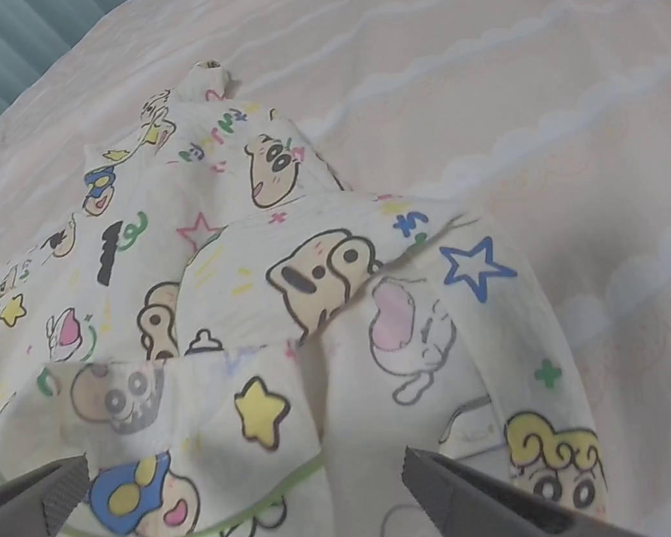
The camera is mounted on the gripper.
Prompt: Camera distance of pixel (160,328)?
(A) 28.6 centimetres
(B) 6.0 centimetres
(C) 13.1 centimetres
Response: (C) 13.1 centimetres

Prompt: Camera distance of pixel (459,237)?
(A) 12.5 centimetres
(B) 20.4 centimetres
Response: (A) 12.5 centimetres

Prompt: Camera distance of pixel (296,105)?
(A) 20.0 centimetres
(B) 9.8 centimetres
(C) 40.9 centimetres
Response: (A) 20.0 centimetres

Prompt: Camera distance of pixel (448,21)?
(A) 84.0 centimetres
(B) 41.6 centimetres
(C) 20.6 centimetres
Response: (C) 20.6 centimetres

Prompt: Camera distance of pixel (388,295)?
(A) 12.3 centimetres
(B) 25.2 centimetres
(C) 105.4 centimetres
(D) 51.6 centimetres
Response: (A) 12.3 centimetres

